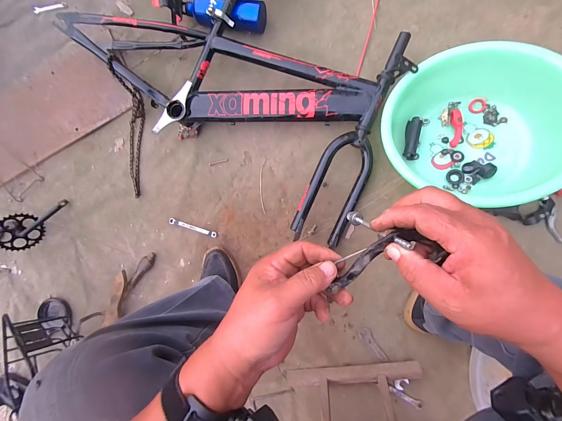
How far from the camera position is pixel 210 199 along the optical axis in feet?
2.430

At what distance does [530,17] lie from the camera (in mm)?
663

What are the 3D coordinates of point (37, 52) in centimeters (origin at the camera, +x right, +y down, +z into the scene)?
(-68.7, -44.7, 76.3)

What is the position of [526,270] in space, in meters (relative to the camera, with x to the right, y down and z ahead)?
(0.163, 0.040, 0.179)

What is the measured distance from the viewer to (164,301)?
0.480m

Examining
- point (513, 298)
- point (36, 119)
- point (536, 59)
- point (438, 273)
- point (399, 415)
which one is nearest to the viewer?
point (513, 298)

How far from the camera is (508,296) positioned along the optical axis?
0.178 meters

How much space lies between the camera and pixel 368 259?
0.242m

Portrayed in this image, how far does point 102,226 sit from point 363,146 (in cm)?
74.6

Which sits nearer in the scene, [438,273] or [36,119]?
[438,273]

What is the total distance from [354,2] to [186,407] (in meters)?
0.910

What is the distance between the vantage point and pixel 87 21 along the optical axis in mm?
643

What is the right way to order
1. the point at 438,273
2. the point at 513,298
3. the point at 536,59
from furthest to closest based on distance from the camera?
1. the point at 536,59
2. the point at 438,273
3. the point at 513,298

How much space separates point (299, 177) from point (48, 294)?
0.801m

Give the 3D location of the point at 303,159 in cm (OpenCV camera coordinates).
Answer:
(6.1, -13.7, 71.9)

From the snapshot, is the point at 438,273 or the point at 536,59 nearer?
the point at 438,273

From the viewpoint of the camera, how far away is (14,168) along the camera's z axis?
782mm

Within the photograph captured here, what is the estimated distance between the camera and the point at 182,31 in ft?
2.205

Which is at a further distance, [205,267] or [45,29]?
[45,29]

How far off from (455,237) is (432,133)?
58.2 centimetres

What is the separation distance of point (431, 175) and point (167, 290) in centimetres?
74.4

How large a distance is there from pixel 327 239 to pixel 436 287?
494 millimetres

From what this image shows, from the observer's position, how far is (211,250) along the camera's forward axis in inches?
28.42
